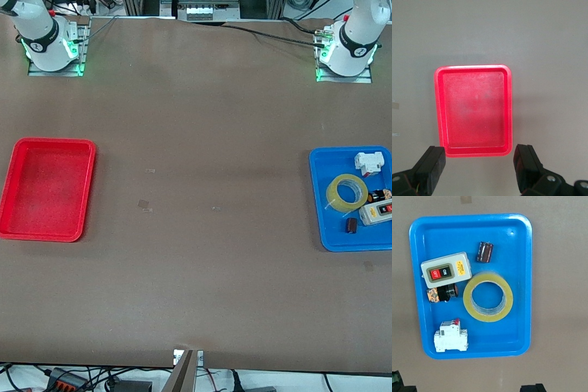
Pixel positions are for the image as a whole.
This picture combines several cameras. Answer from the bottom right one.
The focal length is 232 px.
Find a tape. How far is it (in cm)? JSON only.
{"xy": [468, 298], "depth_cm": 51.5}
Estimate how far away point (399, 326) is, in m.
0.580
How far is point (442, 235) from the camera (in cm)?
51.9
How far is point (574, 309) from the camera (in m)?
0.578
